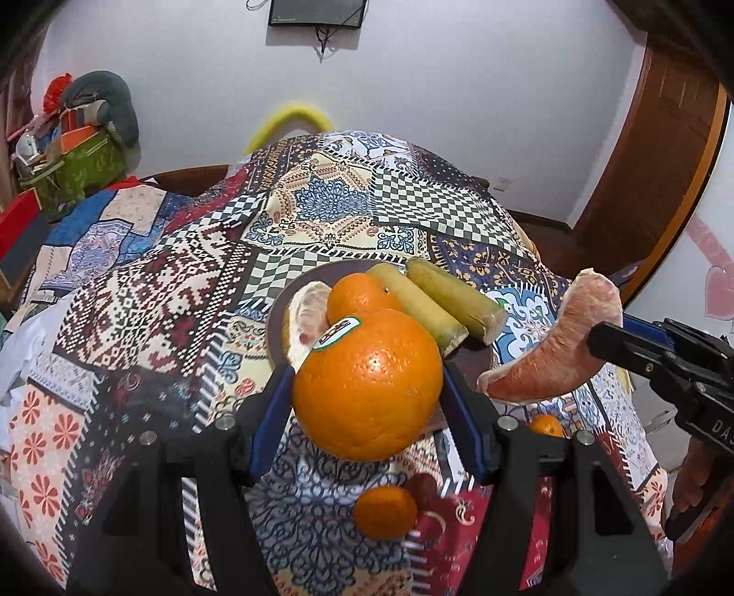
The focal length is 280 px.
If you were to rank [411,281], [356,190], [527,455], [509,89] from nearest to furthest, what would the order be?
[527,455], [411,281], [356,190], [509,89]

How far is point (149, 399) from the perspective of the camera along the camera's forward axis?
149 mm

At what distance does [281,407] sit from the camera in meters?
0.092

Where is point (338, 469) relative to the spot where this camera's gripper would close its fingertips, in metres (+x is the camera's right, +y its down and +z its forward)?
(-0.019, 0.079, 0.028)

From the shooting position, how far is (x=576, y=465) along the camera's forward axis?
0.164 feet

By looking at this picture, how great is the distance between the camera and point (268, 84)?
960 millimetres

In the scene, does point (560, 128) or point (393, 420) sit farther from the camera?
point (560, 128)

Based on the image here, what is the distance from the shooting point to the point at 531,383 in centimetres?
14.1

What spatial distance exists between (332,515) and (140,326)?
0.224m

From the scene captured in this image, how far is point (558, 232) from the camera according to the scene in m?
1.892

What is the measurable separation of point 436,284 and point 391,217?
165mm

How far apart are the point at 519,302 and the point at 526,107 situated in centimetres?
157.6

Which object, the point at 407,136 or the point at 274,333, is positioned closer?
the point at 274,333

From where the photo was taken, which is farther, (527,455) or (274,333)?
(274,333)

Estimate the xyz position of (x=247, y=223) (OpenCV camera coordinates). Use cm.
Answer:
(-15.3, -9.2, 32.9)

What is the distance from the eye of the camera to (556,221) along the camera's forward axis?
6.164 ft

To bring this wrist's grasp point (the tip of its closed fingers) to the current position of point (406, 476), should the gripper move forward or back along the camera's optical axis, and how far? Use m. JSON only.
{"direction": "forward", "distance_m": 0.032}

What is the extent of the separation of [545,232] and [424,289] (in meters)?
2.127

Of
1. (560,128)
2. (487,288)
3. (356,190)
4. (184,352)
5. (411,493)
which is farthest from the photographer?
(560,128)

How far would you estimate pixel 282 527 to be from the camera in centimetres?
12.2

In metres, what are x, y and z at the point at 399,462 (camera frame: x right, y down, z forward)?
(0.022, 0.116, 0.171)

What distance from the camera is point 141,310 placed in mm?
209

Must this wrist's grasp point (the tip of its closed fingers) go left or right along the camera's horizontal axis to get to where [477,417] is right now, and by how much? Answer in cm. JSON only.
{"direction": "right", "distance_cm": 3.4}

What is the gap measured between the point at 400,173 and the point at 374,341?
482mm

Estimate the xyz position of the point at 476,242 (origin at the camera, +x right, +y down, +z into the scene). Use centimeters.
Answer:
(16.4, -8.0, 40.0)

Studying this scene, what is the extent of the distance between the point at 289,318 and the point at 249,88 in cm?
131.4

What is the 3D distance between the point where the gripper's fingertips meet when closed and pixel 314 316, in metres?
0.102
